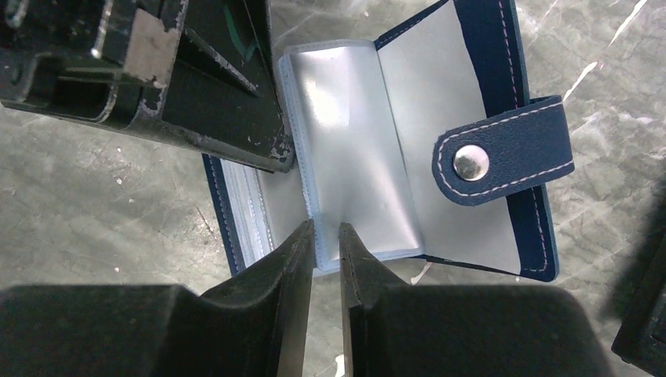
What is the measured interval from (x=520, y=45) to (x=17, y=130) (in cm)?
22.0

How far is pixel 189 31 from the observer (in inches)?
2.87

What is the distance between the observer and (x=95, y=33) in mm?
44

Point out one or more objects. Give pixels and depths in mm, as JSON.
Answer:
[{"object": "dark-blue card holder", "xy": [503, 94], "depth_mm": 108}]

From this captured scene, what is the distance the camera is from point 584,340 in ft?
0.099

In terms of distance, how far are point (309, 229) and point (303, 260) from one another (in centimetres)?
3.1

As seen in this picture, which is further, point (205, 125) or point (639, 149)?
point (639, 149)

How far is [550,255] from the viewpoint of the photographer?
11.0 centimetres

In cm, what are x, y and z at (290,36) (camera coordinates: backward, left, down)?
(-16.6, 2.4, -7.3)

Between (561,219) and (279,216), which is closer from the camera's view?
(279,216)

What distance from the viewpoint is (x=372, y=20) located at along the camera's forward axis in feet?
0.549

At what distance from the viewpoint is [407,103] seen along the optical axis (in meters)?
0.138

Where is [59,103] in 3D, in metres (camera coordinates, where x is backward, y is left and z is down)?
(-0.062, 0.052, -0.016)

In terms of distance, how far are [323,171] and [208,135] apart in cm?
6.4

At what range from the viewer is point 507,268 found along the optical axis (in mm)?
123

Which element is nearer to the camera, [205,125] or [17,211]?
[205,125]

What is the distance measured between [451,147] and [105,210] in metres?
0.167

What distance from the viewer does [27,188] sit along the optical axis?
0.165 metres
